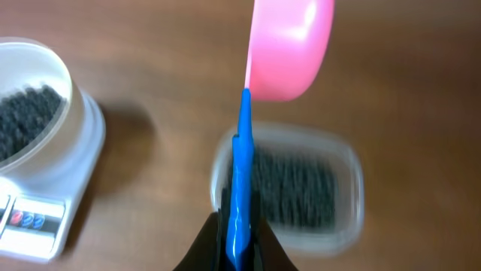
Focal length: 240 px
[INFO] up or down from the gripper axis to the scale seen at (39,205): Down.
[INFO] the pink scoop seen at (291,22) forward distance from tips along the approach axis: 6 centimeters.
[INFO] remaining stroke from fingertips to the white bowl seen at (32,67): 24 centimeters.
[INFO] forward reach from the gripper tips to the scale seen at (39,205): 16 centimeters.
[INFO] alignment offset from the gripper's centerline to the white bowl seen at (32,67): Left 26 centimeters, up 2 centimeters.
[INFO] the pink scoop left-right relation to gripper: Right.
